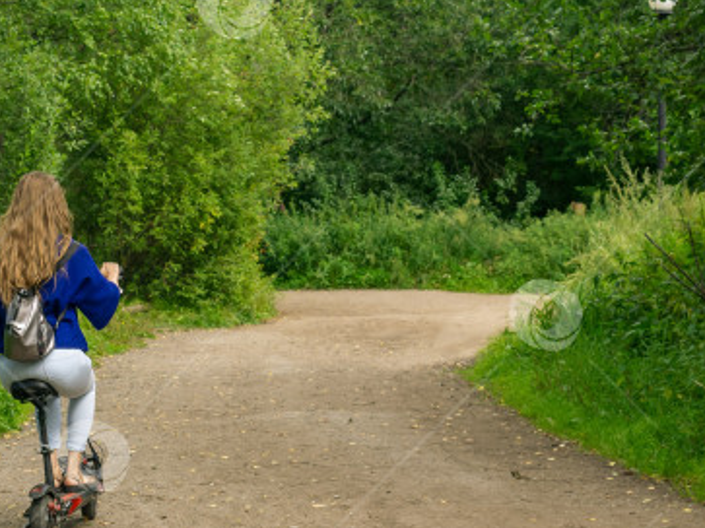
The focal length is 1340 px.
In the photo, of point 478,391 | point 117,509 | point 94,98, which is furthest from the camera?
point 94,98

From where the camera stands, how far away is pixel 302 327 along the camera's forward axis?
19.5 meters

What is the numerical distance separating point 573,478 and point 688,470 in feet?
2.43

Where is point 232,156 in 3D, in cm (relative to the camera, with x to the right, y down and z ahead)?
(-191, -170, 2120)

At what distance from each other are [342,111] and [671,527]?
2784 centimetres

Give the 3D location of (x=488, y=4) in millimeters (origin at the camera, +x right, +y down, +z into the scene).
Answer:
(3447, -6659, 35537)

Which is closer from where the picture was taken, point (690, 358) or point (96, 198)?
point (690, 358)

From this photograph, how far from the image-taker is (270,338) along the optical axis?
17821mm

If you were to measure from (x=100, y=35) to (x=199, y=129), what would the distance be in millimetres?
3626

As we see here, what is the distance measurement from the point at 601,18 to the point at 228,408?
4567 millimetres

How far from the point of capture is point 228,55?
69.6 feet

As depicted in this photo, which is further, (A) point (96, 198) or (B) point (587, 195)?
(B) point (587, 195)

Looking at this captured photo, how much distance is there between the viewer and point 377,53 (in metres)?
36.0

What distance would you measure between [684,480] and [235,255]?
13.0 m

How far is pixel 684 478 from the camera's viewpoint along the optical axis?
29.4 ft

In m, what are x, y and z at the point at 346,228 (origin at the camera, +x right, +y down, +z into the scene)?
(-0.14, -0.76, 28.95)

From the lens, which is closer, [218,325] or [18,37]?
[18,37]

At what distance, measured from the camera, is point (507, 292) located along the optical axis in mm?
26565

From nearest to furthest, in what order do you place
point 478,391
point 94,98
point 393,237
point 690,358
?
1. point 690,358
2. point 478,391
3. point 94,98
4. point 393,237

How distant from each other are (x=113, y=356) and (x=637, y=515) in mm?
8571

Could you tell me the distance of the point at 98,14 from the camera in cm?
1563

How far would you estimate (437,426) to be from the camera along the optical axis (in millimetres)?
11161

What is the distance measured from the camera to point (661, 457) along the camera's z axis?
30.5 ft
